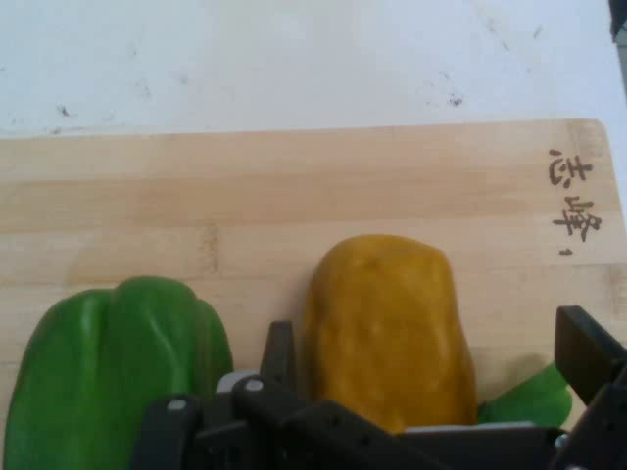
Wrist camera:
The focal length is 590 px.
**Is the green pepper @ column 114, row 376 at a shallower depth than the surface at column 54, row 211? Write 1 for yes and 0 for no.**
1

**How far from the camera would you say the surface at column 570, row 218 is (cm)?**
25.4 centimeters

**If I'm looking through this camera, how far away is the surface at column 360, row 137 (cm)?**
26.9 centimeters

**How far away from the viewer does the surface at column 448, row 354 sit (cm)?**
19.7 centimeters

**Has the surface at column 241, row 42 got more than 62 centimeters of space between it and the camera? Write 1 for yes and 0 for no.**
0

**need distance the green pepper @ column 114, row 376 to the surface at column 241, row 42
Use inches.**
7.5 inches

